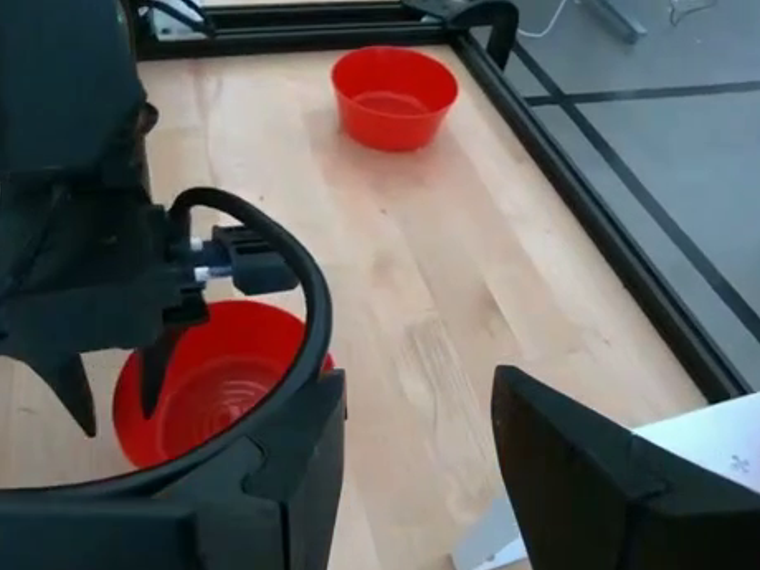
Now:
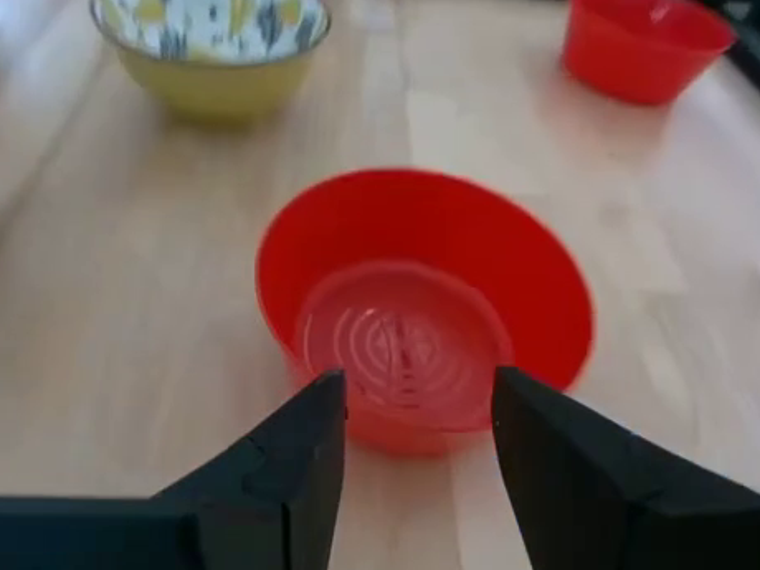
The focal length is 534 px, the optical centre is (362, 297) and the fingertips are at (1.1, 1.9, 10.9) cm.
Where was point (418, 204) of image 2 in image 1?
[224, 325]
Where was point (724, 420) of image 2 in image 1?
[454, 413]
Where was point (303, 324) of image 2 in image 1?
[154, 428]
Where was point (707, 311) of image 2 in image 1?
[448, 329]
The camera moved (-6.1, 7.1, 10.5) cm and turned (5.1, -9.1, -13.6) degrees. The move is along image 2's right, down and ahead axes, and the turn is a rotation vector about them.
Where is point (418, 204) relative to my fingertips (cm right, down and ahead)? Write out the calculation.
Same point in image 1: (224, 325)
Lens distortion: small
Without the rotation = (224, 325) rotated by (-5.1, 9.1, 13.6) degrees = (302, 348)
Shift in y = 348 - 204 = 144 px
Pixels from centre = 348 - 297 = 51 px
Depth = (focal length * move down - pixels from centre * move ahead) / shift = (534 * 7.1 - 51 * 10.5) / 144 = (3791.4 - 535.5) / 144 = 3255.9 / 144 = 22.6 cm
Right of the camera = (x - centre x) * depth / focal length = (418 - 362) * 22.6 / 534 = 2.4 cm
Down from the camera = (y - centre y) * depth / focal length = (204 - 297) * 22.6 / 534 = -3.9 cm
Offset = (right, down, depth) - fingertips = (2.4, -3.9, 22.6) - (1.1, 1.9, 10.9) = (1.3, -5.8, 11.7) cm
Between the fingers? no
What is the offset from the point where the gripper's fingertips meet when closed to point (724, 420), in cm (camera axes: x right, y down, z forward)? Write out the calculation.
Same point in image 1: (454, 413)
Lens distortion: small
Without the rotation = (454, 413) rotated by (-5.1, 9.1, 13.6) degrees = (509, 499)
Shift in x = 509 - 724 = -215 px
Pixels from centre = 509 - 362 = 147 px
Depth = (focal length * move right - pixels from centre * move ahead) / shift = (534 * (-6.1) - 147 * 10.5) / (-215) = (-3257.4 - 1543.5) / (-215) = -4800.9 / (-215) = 22.3 cm
Right of the camera ~ 15.3 cm
Down from the camera ~ 5.2 cm
Offset = (right, down, depth) - fingertips = (15.3, 5.2, 22.3) - (1.1, 1.9, 10.9) = (14.2, 3.3, 11.4) cm
Between the fingers? no
